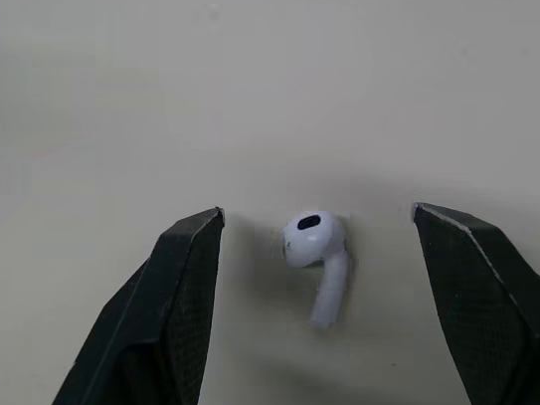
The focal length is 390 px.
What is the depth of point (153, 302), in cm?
6.3
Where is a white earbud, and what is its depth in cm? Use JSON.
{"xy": [313, 238], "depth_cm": 9.6}
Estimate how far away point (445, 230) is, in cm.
8.4
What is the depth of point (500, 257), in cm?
6.8
